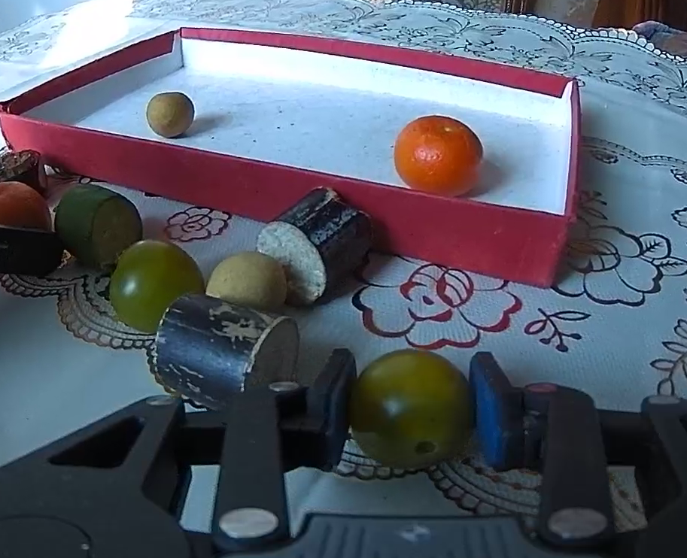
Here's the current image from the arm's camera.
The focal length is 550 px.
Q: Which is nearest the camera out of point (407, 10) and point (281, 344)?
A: point (281, 344)
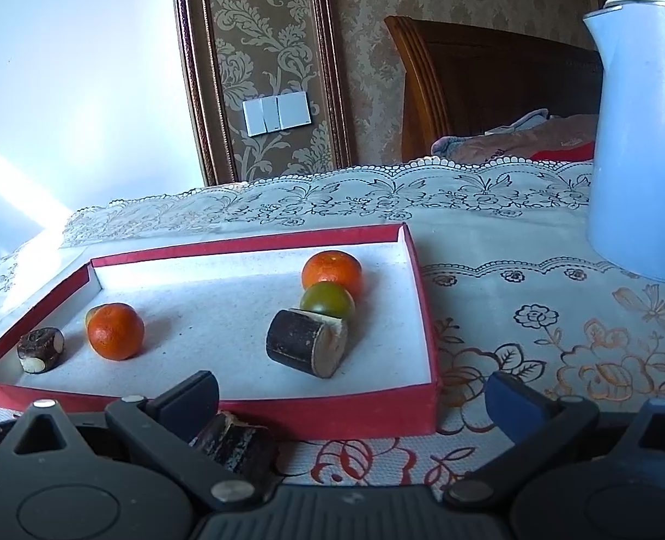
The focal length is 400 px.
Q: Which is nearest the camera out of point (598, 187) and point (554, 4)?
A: point (598, 187)
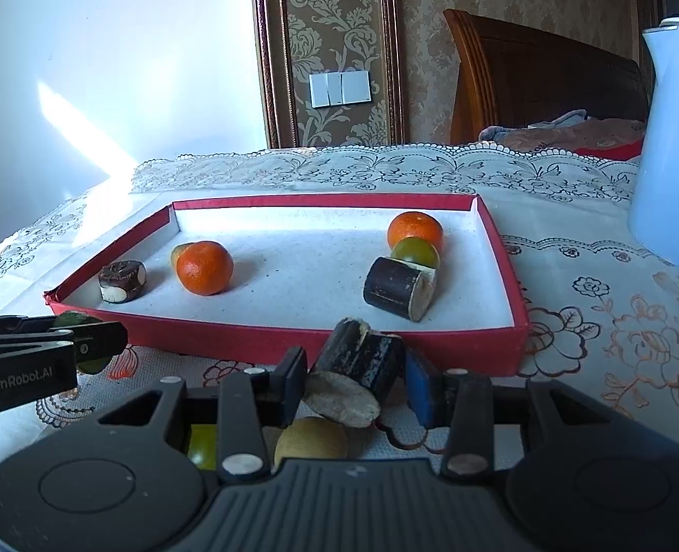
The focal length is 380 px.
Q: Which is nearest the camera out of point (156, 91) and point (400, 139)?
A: point (156, 91)
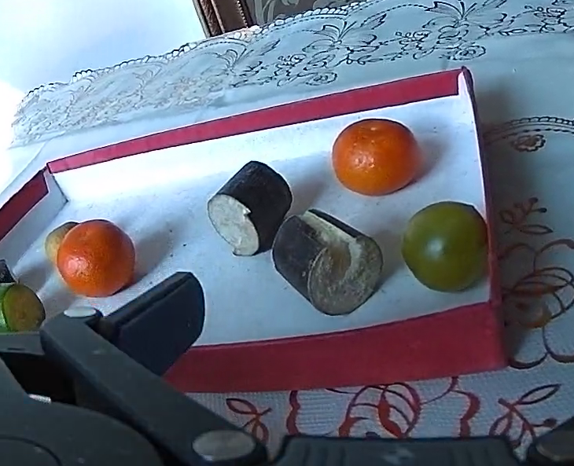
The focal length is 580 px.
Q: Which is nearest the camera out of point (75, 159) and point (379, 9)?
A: point (75, 159)
